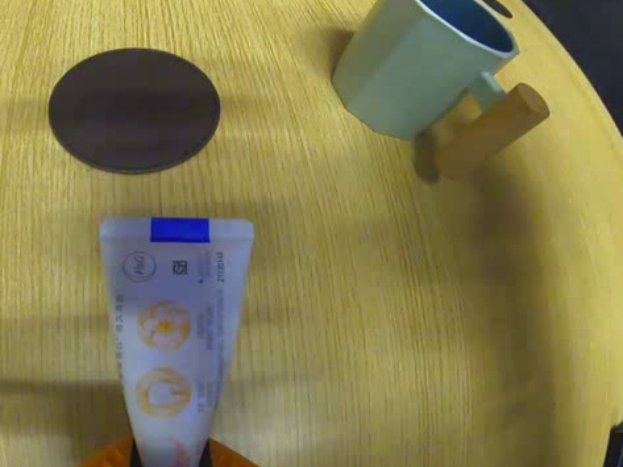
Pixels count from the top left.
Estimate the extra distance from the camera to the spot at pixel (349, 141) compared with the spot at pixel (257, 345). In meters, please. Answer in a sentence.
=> The additional distance from the camera to the spot at pixel (349, 141), beyond the spot at pixel (257, 345), is 0.071 m.
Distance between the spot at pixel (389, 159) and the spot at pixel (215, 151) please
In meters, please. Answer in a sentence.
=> The actual distance between the spot at pixel (389, 159) and the spot at pixel (215, 151) is close to 0.116 m.
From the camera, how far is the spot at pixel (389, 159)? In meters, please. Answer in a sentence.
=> Judging by eye, the spot at pixel (389, 159) is 0.274 m from the camera.
